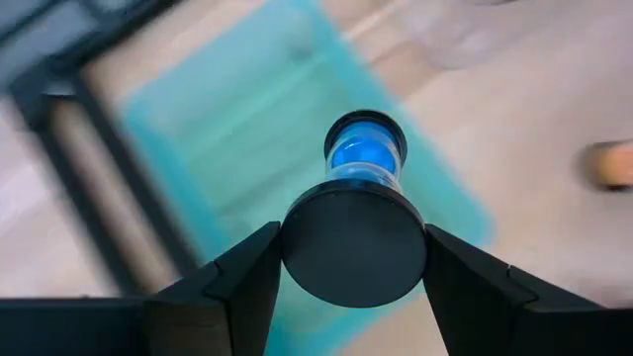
Query: closer to camera: pixel (22, 116) or pixel (361, 243)?
Result: pixel (361, 243)
Query: How far is pixel (429, 253) located from the blue sand timer at (358, 183)?
Result: 2.9 centimeters
Query: Next: pixel (315, 131) or the blue sand timer at (358, 183), which is closer to the camera?
Result: the blue sand timer at (358, 183)
Query: Pixel (31, 150) closer than 23 centimeters to the lens? (yes/no)
Result: no
